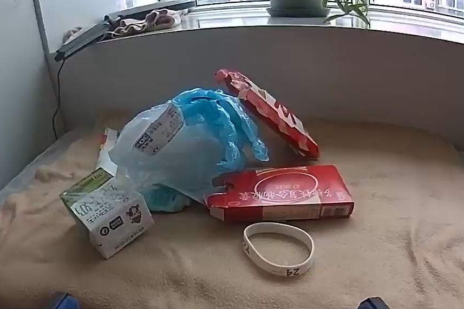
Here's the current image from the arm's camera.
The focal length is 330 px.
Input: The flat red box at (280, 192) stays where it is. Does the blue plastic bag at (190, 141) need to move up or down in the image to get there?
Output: down
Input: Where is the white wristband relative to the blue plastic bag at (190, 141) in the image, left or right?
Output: right
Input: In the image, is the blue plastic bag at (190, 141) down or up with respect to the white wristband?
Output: up
